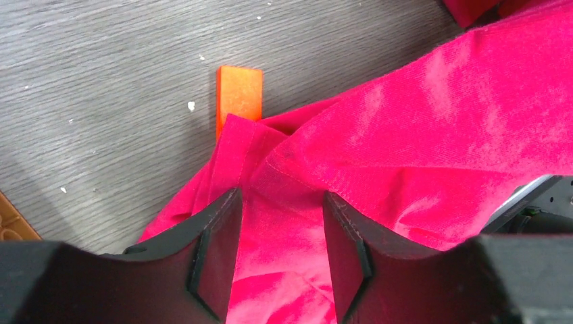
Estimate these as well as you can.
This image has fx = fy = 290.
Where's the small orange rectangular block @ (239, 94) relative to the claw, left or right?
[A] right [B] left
[B] left
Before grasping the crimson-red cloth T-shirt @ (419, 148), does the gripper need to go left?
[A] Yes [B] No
[B] No
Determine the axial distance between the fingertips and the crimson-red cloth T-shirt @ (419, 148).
0.8 cm
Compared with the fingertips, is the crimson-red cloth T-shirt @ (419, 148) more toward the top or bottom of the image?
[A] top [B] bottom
[A] top
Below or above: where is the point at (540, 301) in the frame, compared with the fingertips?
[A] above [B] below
[B] below
